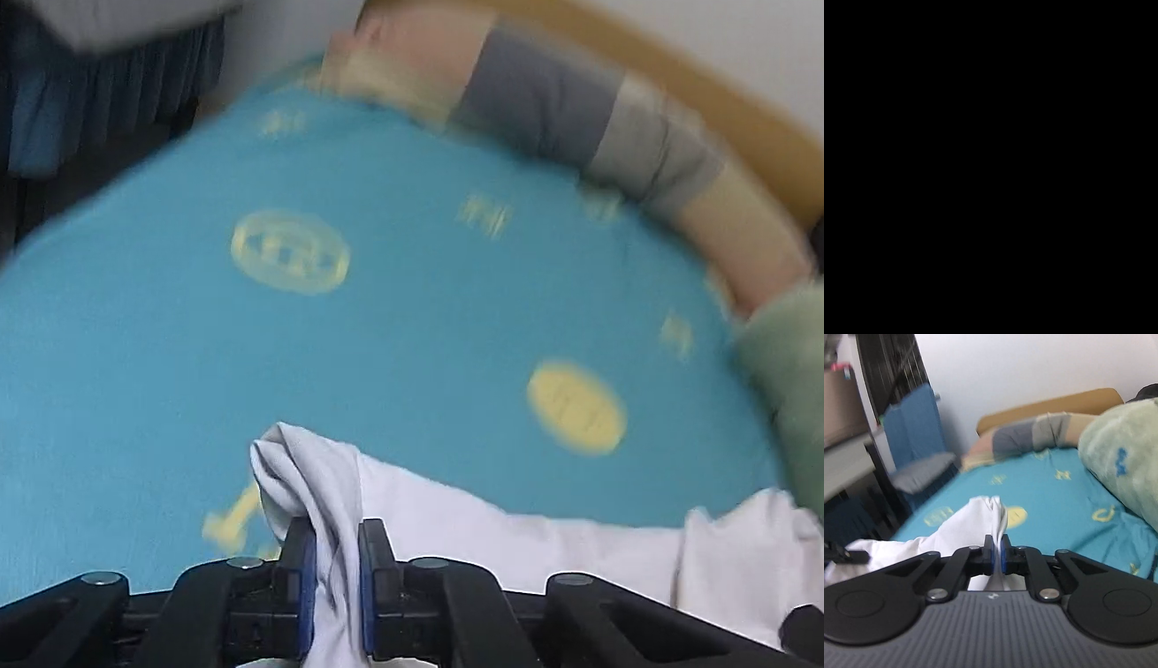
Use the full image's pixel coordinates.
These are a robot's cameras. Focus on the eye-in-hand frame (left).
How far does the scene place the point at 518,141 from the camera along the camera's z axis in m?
0.713

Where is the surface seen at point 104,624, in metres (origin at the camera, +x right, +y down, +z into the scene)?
(-0.041, 0.039, 0.076)

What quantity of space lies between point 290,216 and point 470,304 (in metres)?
0.140

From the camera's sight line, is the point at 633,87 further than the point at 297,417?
Yes

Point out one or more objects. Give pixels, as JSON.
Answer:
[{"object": "white garment", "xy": [518, 538]}]

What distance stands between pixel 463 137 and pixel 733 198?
1.116 feet

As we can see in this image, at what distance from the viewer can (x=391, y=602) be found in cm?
10.2

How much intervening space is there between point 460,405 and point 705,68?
2.994 feet

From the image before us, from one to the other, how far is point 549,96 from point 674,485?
47.7 centimetres

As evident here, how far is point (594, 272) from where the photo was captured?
58.1 centimetres

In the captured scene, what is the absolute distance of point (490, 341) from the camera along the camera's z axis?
43.5 cm

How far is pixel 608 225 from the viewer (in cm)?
67.8

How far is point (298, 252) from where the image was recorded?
42.6 cm

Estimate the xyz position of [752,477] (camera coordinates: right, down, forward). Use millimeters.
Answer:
(268, 106, 454)

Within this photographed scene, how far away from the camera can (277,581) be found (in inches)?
4.04

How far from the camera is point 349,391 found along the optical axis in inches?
13.57

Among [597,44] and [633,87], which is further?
[597,44]

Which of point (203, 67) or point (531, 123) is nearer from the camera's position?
point (531, 123)
